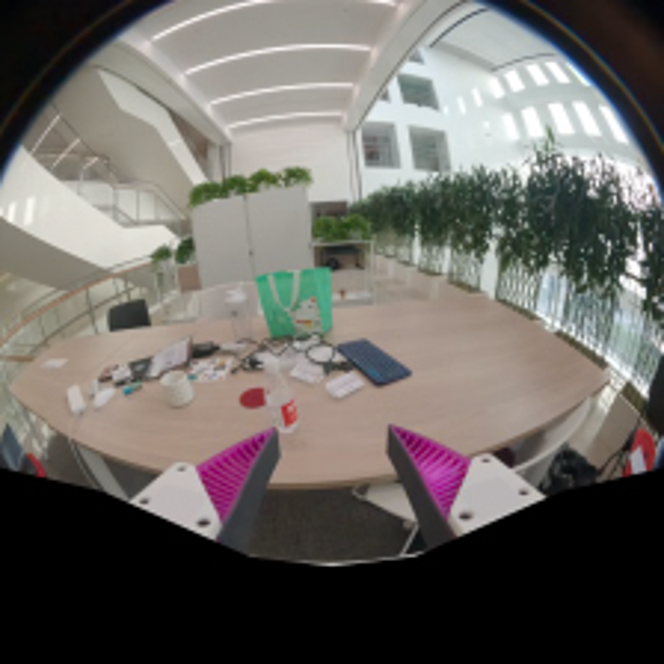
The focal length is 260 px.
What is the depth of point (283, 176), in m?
2.858
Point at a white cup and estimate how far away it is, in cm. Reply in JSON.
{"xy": [179, 389], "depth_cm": 59.6}
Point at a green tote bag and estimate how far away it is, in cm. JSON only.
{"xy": [294, 303], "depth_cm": 94.1}
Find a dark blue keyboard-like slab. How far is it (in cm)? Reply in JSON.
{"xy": [374, 363], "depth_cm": 76.6}
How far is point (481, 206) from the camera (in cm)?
228.5
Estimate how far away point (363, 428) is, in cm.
52.9
